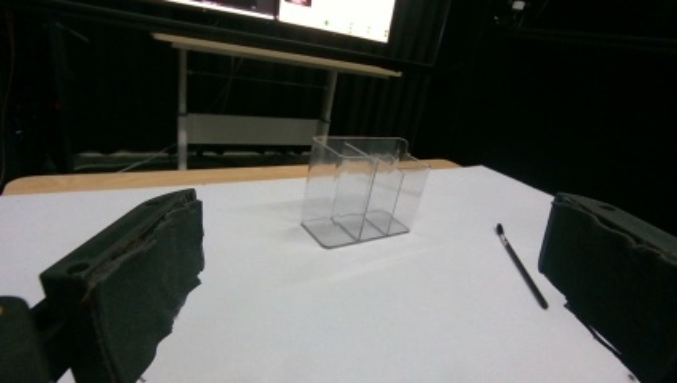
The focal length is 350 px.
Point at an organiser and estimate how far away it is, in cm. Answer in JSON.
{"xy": [363, 192], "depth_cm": 35.0}
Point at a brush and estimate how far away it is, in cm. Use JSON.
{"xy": [521, 265], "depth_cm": 39.0}
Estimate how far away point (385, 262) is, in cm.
35.4
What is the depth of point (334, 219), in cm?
34.5
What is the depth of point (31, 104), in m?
1.26
